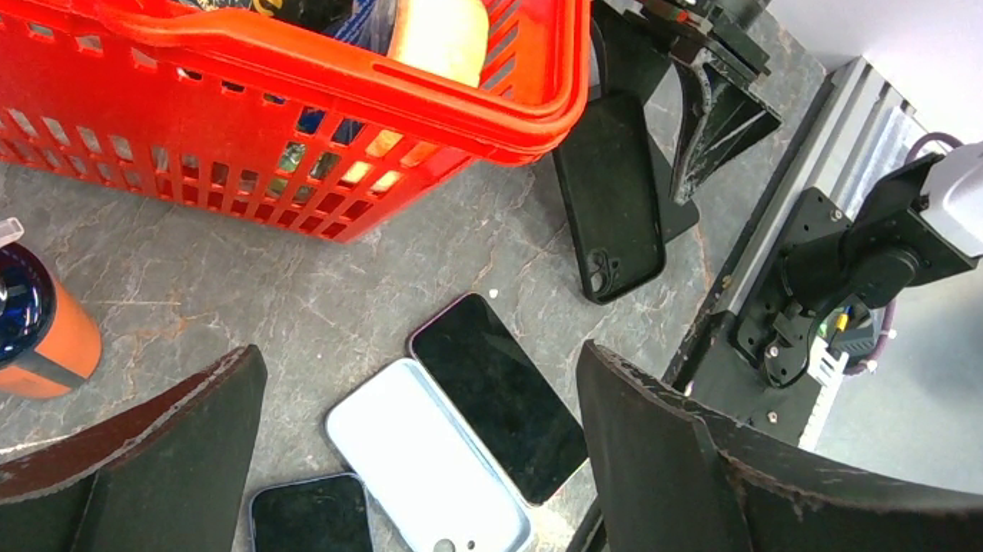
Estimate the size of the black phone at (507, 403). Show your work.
Actual size ≈ 14.5 cm
Edge pixels: (438, 315), (567, 478)
Size in the image = √((567 - 438)² + (478 - 315)²) = 208 px
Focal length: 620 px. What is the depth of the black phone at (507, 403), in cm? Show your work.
Depth = focal length · actual size / size in the image = 620 · 14.5 / 208 = 43.2 cm
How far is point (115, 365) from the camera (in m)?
0.365
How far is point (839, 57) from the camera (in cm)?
69.3
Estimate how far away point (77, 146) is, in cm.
30.9
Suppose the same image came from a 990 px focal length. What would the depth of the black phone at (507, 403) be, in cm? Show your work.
Depth = focal length · actual size / size in the image = 990 · 14.5 / 208 = 69.0 cm
